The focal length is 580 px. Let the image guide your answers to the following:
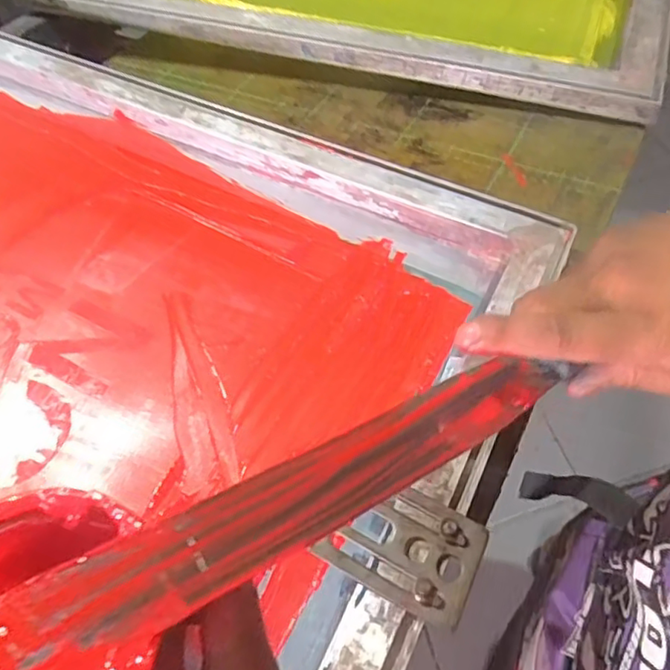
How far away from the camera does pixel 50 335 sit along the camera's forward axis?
0.409 meters

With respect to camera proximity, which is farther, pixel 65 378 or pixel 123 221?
pixel 123 221

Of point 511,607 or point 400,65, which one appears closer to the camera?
point 400,65

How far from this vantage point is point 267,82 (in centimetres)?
61.9

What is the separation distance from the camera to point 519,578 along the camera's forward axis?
1187 mm

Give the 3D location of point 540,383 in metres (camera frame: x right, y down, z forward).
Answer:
(0.082, 0.019, 0.231)

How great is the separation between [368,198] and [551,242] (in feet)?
0.465

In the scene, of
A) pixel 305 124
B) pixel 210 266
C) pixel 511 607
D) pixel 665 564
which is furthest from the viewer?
pixel 511 607

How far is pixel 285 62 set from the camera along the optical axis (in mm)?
620

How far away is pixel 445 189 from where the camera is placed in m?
0.436

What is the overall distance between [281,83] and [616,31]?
37.1 centimetres

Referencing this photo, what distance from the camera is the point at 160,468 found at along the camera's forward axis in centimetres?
35.7

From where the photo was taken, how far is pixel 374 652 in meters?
0.282

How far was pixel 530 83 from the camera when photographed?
507 mm

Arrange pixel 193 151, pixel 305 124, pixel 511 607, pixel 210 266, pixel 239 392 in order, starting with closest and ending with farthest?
pixel 239 392
pixel 210 266
pixel 193 151
pixel 305 124
pixel 511 607

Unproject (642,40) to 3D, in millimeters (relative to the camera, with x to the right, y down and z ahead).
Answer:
(300, -287, 526)

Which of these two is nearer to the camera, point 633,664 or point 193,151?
point 633,664

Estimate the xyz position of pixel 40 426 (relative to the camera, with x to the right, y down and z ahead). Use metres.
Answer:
(-0.181, 0.055, 0.378)

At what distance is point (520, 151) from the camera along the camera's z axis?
1.645 feet

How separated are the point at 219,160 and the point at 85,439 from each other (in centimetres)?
25.3

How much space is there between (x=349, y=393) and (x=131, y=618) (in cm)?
22.5

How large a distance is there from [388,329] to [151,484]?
6.89 inches

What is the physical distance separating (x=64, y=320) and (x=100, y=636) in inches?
11.70
